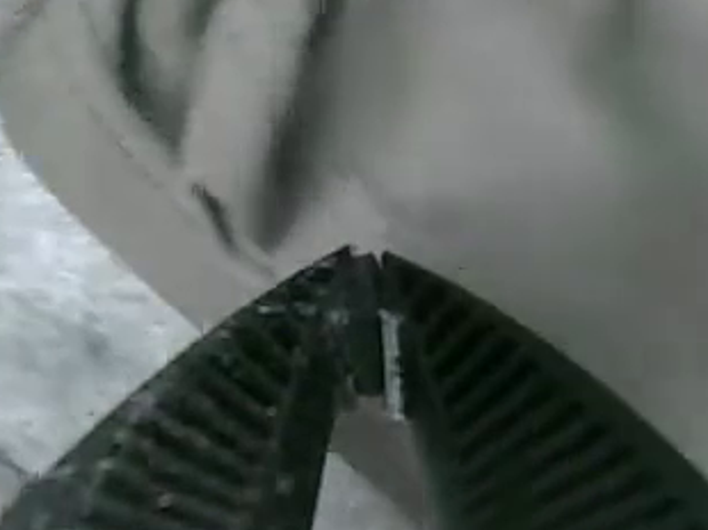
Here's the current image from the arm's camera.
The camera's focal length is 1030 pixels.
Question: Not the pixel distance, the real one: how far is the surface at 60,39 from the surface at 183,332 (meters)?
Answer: About 0.045 meters

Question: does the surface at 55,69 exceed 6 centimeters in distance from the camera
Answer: Yes

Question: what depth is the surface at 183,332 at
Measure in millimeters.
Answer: About 153 millimeters

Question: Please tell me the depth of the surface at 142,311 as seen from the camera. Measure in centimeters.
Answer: About 15.2 centimeters

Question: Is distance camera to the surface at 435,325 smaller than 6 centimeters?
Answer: No

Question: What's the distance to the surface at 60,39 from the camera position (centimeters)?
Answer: About 13.2 centimeters

